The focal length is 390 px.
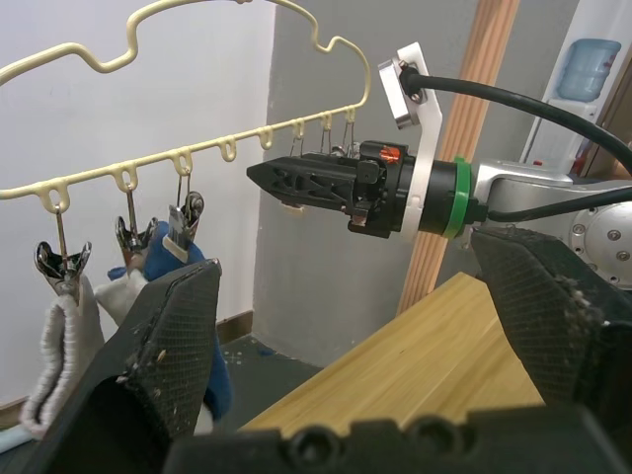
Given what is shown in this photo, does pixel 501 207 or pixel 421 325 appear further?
pixel 421 325

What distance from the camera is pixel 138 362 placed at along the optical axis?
6.3 centimetres

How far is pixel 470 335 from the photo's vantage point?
516 millimetres

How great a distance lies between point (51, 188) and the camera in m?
0.155

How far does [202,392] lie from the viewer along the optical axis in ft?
0.294

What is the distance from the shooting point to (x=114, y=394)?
6.1 centimetres

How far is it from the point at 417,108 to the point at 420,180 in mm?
40

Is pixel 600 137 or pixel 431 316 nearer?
pixel 600 137

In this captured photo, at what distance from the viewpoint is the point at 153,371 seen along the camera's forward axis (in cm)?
6.6

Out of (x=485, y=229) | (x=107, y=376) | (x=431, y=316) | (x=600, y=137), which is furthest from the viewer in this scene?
(x=431, y=316)

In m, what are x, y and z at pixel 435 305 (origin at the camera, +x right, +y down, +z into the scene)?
(0.172, 0.099, 0.567)

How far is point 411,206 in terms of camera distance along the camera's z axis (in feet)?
0.747

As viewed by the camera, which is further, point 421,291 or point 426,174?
point 421,291

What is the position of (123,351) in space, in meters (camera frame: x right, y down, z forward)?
(-0.032, 0.019, 0.065)

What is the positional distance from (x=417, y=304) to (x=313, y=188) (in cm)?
38.2

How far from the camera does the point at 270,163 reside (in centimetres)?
23.9

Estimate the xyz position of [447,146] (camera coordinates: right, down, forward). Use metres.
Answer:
(0.176, -0.122, 0.526)

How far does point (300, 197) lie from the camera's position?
24.2 centimetres

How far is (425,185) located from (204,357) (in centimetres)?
16.8

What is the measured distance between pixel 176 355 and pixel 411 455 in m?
0.046

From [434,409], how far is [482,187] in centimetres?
25.9

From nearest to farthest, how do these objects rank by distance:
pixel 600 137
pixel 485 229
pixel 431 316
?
pixel 485 229 → pixel 600 137 → pixel 431 316

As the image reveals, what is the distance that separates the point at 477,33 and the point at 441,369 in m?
0.396
